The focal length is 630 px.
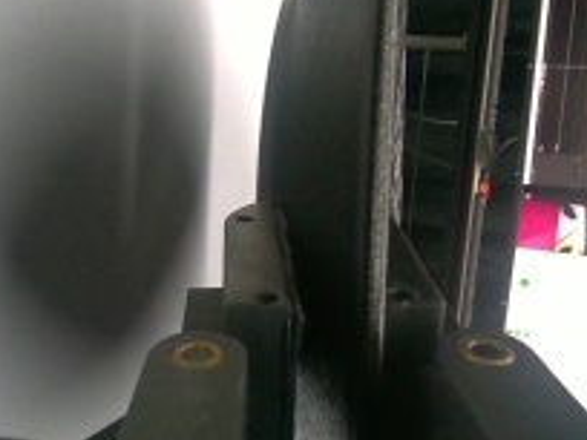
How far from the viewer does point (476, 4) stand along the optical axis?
3.858ft

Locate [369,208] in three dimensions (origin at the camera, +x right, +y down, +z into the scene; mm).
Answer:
(9, -1, 74)

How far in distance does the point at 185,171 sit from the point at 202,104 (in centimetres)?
2.8

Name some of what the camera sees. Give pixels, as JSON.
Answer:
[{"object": "plate", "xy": [349, 156]}]

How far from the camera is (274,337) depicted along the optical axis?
8.2 cm

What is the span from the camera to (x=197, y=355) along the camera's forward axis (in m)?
0.074

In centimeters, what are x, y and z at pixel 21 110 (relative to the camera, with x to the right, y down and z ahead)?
(-6.7, -2.7, 14.9)

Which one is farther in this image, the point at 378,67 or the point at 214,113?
the point at 214,113

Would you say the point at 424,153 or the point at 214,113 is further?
the point at 424,153

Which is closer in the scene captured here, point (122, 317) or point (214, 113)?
point (122, 317)

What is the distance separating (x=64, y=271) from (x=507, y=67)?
1.691 meters

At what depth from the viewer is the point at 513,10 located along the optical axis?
1671mm

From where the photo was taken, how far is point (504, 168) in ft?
5.606

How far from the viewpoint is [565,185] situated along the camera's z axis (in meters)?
1.675

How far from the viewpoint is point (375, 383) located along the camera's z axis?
2.93 inches

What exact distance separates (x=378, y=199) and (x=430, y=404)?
0.081 ft

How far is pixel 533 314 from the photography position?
1741mm

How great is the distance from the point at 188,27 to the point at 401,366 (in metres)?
0.180
